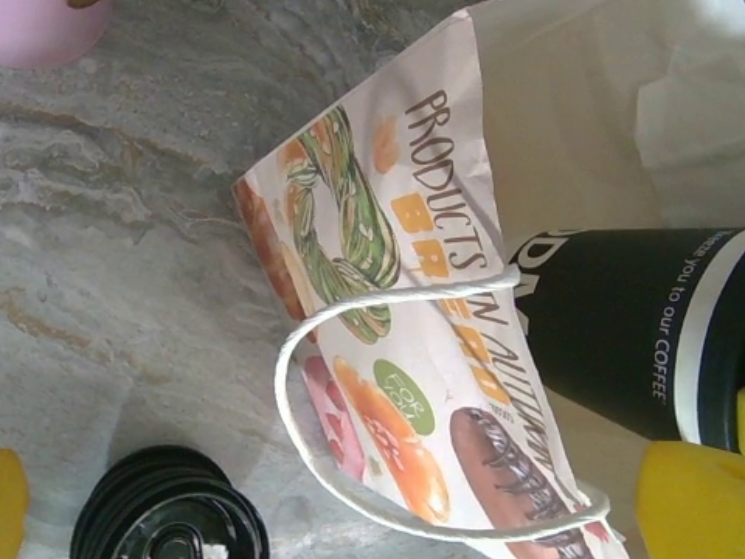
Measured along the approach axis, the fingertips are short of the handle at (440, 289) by 3 in.
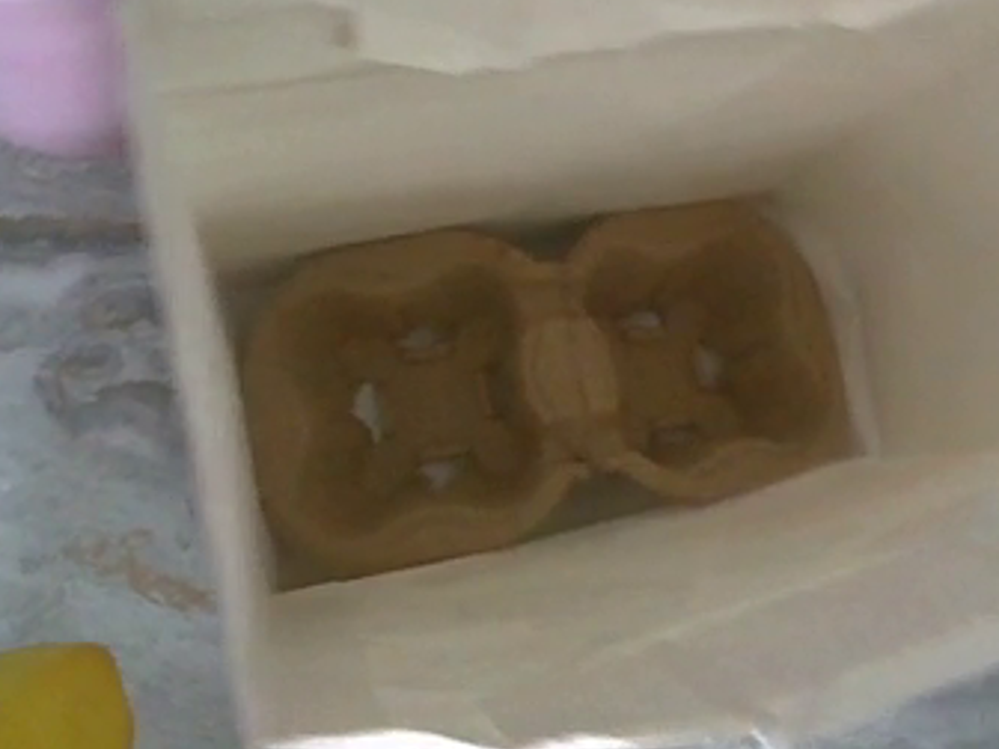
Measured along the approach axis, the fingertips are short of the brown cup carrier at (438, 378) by 12 in.
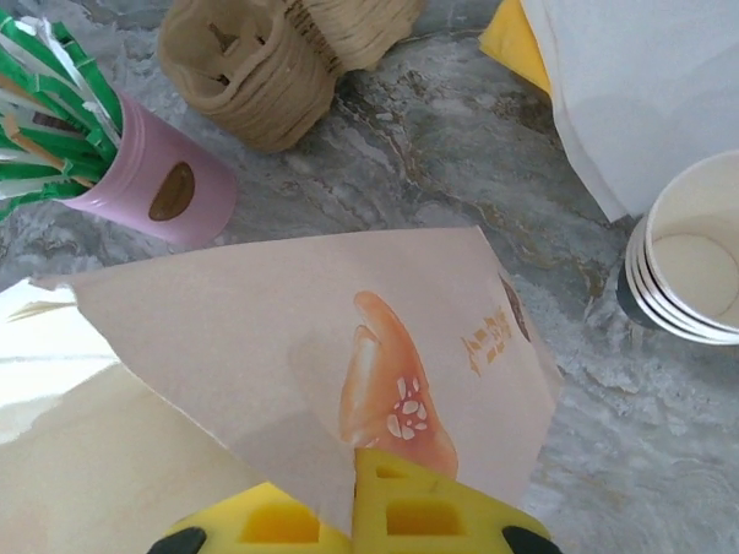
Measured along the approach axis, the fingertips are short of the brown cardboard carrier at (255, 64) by 12 in.
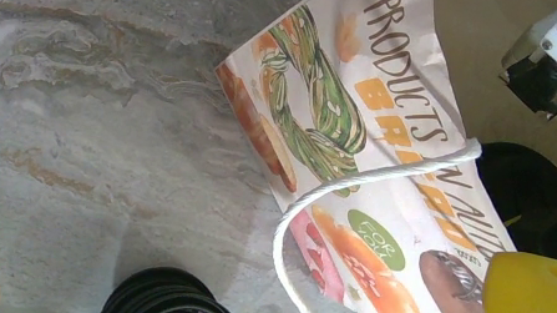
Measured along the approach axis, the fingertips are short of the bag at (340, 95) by 5 in.
